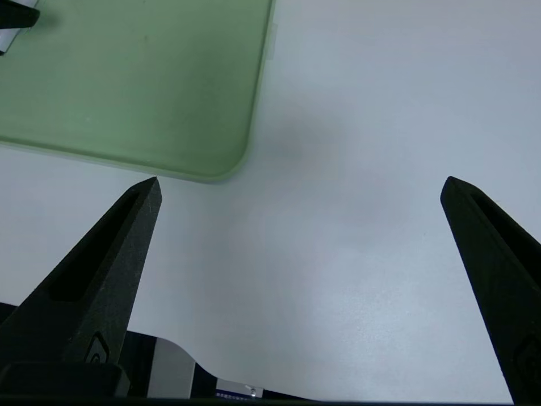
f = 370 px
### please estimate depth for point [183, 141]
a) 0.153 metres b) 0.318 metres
b

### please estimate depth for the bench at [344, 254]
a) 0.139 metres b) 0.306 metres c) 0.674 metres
b

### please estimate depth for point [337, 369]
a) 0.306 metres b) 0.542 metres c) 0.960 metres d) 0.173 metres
a

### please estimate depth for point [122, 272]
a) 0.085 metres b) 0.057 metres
a

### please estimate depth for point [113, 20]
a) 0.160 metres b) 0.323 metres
b

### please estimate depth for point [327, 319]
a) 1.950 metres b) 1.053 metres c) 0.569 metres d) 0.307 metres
d

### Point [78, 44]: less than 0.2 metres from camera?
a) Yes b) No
b

